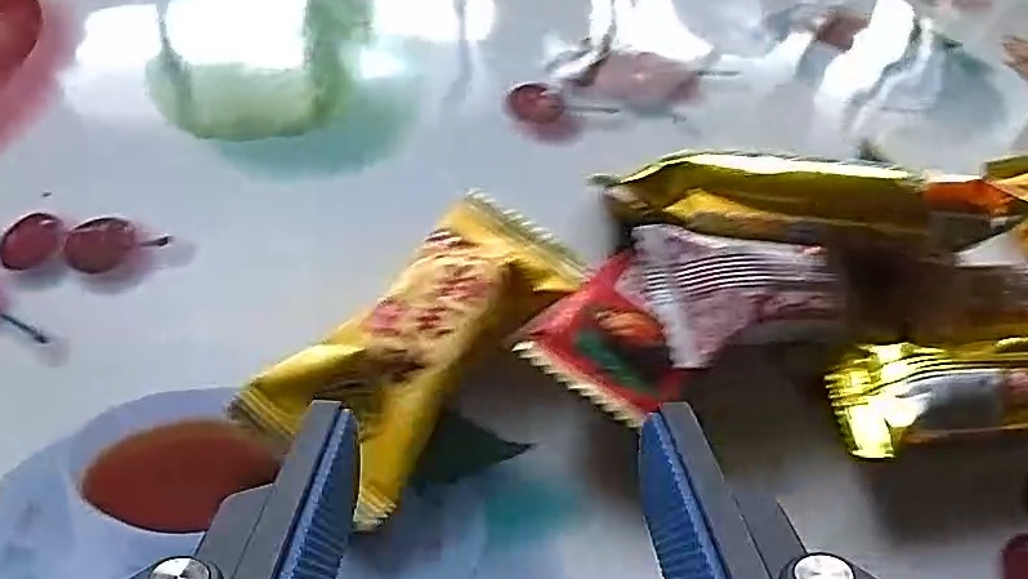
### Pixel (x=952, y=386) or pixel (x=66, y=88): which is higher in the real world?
Pixel (x=952, y=386)

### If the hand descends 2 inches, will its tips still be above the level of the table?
No

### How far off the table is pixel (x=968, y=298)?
0.6 inches

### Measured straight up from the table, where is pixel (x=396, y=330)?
0.7 inches

